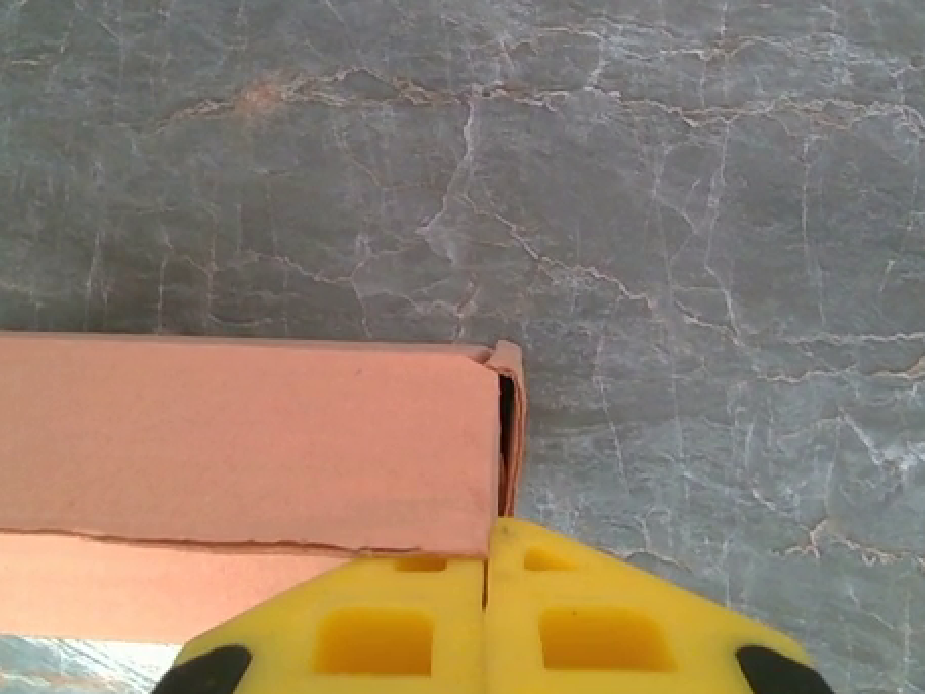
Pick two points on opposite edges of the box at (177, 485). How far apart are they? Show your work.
True span ≈ 3.9 cm
Endpoints: (174, 641), (180, 337)
Span in pixels = √((180 − 174)² + (641 − 337)²) = 304 px
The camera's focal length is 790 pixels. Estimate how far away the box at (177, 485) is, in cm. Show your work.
Distance from the camera = focal length × true span ÷ span in pixels = 790 × 3.9 ÷ 304 = 10.1 cm
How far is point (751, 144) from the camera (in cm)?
21.6
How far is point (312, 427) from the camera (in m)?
0.099
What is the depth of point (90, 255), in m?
0.227
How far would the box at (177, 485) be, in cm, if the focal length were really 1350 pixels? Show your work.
Distance from the camera = focal length × true span ÷ span in pixels = 1350 × 3.9 ÷ 304 = 17.3 cm
